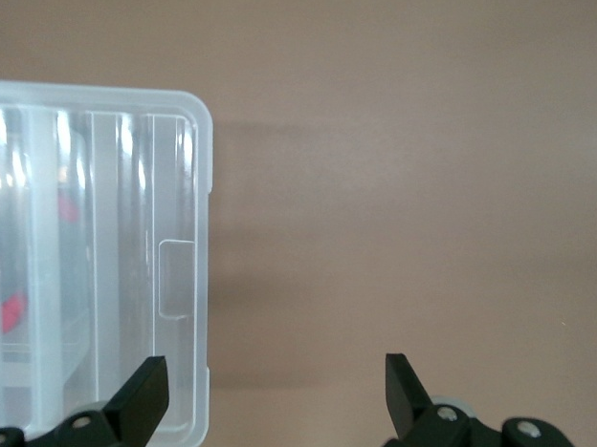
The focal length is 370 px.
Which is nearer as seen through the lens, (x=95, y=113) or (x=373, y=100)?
(x=95, y=113)

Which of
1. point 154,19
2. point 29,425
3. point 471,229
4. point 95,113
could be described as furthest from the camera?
point 471,229

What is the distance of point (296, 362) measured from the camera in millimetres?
586

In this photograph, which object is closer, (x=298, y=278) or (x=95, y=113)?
(x=95, y=113)

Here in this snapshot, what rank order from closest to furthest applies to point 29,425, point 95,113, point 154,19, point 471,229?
point 95,113, point 29,425, point 154,19, point 471,229

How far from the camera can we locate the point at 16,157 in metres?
0.38

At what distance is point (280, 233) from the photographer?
566 millimetres

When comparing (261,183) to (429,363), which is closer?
(261,183)

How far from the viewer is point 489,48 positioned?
1.823 ft

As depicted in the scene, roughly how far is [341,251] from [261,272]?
127 millimetres

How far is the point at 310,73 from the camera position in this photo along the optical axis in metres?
0.54

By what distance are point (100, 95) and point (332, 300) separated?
0.41m

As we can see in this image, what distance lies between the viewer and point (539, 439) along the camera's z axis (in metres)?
0.09

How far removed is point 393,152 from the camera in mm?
563

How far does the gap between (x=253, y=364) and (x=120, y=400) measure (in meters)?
0.50

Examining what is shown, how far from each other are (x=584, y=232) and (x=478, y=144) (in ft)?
0.77

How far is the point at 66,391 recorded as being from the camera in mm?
420

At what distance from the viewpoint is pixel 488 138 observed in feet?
1.87

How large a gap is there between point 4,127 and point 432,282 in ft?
1.93

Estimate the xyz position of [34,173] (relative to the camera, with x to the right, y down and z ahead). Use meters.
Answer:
(-0.277, -0.053, 0.388)

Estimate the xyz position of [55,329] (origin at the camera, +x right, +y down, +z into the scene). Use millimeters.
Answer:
(-272, 119, 411)

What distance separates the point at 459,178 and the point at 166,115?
434 mm

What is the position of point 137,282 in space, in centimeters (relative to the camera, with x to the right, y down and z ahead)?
(-18.1, 6.6, 41.6)
